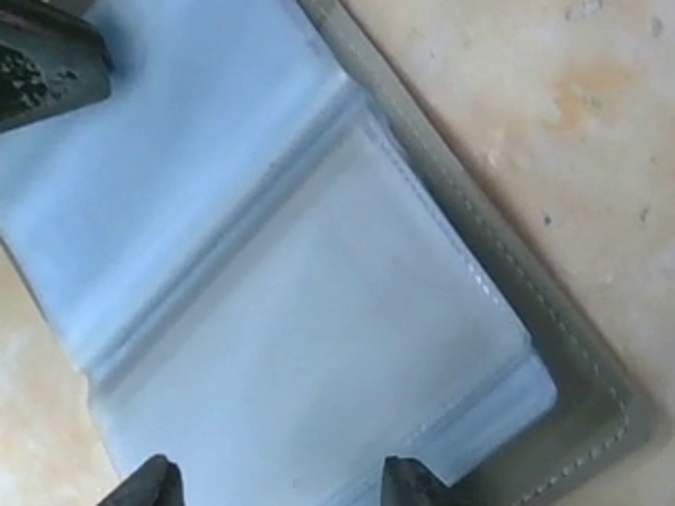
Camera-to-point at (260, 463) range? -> Roughly 177 millimetres.
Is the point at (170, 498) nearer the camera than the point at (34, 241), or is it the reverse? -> The point at (170, 498).
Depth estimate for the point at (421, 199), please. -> Roughly 166 millimetres.
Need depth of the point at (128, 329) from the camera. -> Roughly 203 millimetres.
